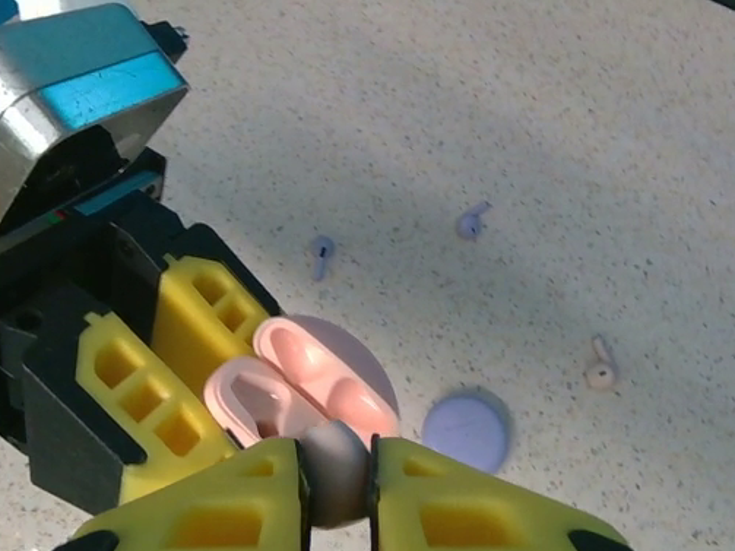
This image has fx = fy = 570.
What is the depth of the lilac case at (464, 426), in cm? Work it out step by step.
Physical size ~ 4.7 cm
Edges: (428, 411), (507, 446)
Size in the image = sqrt((507 - 428)**2 + (446 - 411)**2) = 86 px
Distance from the camera = focal length * physical size / size in the image = 570 * 4.7 / 86 = 31.2 cm
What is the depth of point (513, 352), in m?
0.364
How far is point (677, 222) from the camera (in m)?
0.394
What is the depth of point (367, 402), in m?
0.153
